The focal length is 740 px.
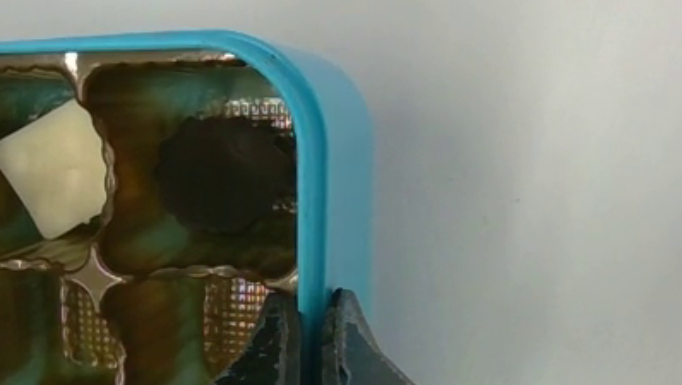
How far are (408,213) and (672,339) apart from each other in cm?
9.8

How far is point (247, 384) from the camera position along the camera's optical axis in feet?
0.307

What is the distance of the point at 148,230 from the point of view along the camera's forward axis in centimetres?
17.5

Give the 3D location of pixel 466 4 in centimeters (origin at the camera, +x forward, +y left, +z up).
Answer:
(27.3, -4.5, 6.8)

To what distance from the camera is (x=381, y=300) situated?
0.843 ft

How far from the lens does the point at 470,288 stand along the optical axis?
0.840 feet

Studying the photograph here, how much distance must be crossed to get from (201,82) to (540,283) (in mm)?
143

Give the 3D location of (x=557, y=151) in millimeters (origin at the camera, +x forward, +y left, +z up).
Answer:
(262, -76, 14)

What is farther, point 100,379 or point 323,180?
point 100,379

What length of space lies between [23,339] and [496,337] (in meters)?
0.150

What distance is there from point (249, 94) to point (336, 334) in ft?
0.238

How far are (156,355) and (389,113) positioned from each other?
128mm

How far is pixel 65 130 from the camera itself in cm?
17.6

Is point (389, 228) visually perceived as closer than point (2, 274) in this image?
No

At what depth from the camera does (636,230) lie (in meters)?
0.255

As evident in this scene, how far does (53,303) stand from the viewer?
187 mm

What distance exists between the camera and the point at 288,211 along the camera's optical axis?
0.559ft

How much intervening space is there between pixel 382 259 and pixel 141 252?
105mm

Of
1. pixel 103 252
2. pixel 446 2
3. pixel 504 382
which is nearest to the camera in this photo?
pixel 103 252

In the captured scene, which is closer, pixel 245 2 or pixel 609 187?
pixel 609 187

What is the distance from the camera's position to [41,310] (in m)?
0.187

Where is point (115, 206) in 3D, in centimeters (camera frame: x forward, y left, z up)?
(17.4, 5.3, -0.3)

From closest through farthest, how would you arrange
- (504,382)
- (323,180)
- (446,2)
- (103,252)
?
(323,180), (103,252), (504,382), (446,2)
